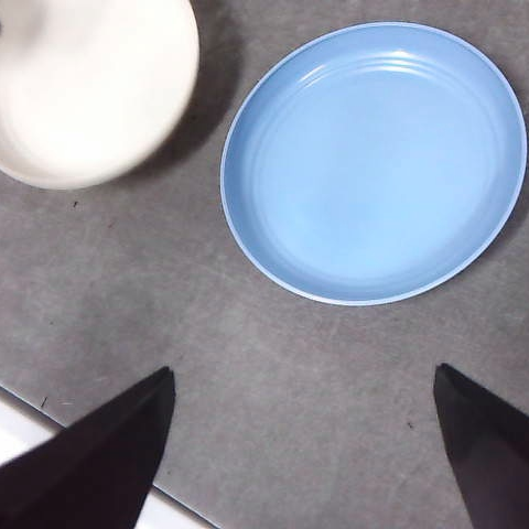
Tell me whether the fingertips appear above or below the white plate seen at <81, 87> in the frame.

Below

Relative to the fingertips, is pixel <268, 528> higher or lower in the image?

Lower

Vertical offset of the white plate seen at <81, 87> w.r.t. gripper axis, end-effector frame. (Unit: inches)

Up: 2.3 in

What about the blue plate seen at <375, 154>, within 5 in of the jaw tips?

No

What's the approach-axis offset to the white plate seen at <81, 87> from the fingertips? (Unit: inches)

14.1 in

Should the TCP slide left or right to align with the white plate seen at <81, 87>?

Left

